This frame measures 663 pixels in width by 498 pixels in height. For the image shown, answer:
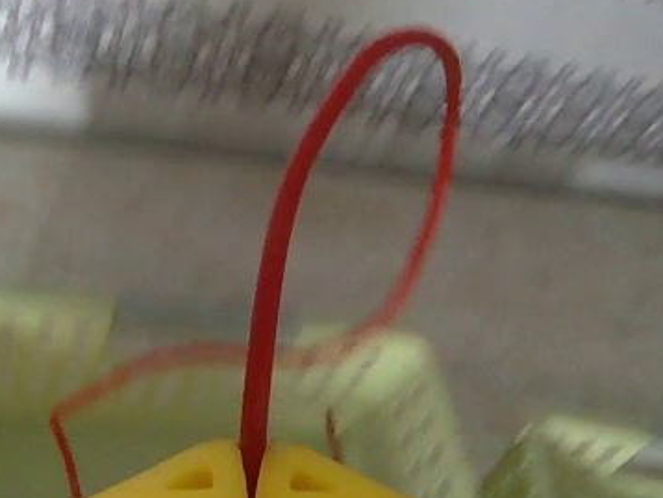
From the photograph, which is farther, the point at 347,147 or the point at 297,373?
the point at 347,147

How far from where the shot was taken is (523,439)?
0.336 metres

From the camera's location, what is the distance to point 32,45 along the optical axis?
0.404 m

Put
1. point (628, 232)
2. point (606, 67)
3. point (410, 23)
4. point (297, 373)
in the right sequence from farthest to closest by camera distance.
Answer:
point (628, 232) → point (606, 67) → point (410, 23) → point (297, 373)

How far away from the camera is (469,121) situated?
0.536m

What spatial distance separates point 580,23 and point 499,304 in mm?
191

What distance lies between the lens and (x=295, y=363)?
1.105 feet

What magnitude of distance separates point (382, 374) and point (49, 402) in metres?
0.155

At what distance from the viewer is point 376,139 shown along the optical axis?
0.529 m

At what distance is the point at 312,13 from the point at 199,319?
22.0cm

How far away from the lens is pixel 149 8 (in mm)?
404

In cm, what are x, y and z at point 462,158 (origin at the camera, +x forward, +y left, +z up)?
(56.6, -9.8, 6.9)

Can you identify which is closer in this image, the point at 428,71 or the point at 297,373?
the point at 297,373

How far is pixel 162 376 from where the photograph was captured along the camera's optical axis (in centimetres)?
32.6

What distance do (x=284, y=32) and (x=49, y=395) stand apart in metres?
0.252

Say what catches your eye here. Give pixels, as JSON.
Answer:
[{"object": "red cable", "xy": [286, 195]}]

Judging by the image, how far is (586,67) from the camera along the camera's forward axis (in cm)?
52.1

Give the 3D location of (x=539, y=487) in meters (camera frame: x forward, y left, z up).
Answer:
(0.316, -0.085, -0.098)
